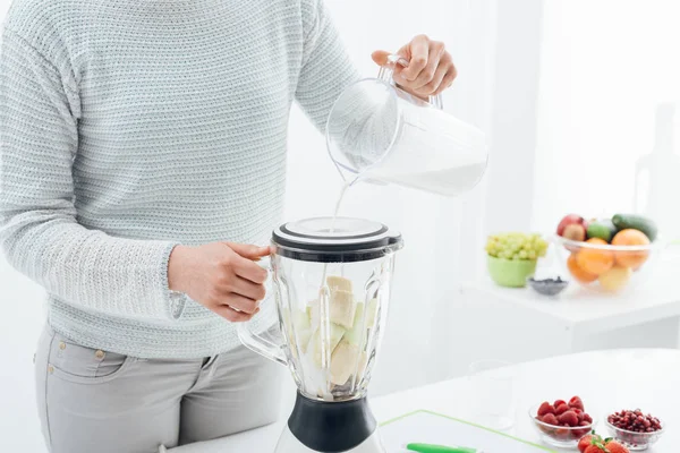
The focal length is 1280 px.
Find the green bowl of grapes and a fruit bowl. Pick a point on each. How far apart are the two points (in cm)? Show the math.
Green bowl of grapes: at (513, 257), depth ≈ 289.5 cm
Fruit bowl: at (605, 263), depth ≈ 281.7 cm
Offset across the image ≈ 19.2 cm
Depth offset = 289.5 − 281.7 = 7.8 cm
Straight-line distance = √(offset across the image² + depth offset²) = √(19.2² + 7.8²) = 20.7 cm
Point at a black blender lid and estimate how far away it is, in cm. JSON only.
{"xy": [334, 240], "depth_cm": 166.3}
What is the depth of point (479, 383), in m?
2.018
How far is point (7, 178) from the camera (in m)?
1.907
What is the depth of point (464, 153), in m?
1.934
